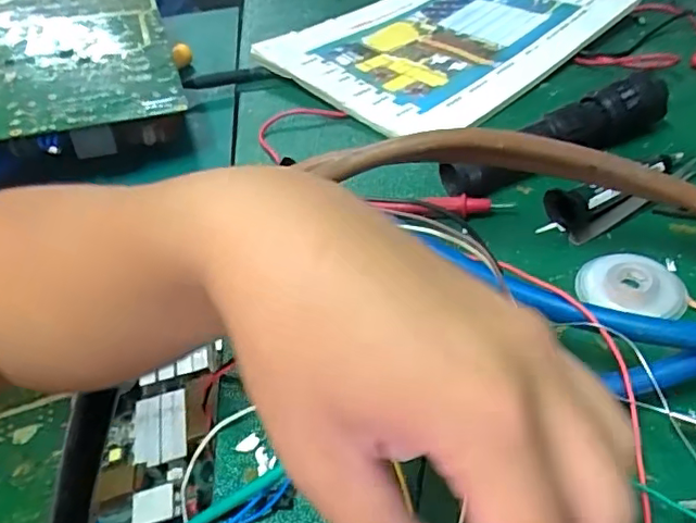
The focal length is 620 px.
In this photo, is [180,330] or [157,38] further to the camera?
[157,38]

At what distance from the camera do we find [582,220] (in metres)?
0.358

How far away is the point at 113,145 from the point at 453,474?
385 mm

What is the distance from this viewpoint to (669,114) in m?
0.436

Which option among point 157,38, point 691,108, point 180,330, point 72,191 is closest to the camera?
point 180,330

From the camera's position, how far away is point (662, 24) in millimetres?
542

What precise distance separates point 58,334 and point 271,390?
13.9 centimetres

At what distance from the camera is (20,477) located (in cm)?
89.7

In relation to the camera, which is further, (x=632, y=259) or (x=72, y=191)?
(x=632, y=259)

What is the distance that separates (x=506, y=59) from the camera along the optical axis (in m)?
0.515

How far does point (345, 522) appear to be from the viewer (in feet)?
0.545

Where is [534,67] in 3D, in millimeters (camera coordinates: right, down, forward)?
(162, -167, 527)

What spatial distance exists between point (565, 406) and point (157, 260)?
0.132 meters

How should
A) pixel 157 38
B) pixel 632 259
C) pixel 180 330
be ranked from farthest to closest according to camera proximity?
pixel 157 38 > pixel 632 259 > pixel 180 330

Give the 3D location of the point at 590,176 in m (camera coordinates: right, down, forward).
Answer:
(0.121, -0.042, 0.305)

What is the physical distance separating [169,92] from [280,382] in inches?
13.99

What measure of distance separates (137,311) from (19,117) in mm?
283

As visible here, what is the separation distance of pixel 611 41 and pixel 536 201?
252 mm

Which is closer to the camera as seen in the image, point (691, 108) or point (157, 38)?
point (691, 108)

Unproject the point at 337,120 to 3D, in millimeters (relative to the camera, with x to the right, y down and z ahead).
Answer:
(-9, -113, 494)

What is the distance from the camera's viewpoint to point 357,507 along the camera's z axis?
163mm

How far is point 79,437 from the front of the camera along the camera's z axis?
500 mm

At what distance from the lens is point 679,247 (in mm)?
343
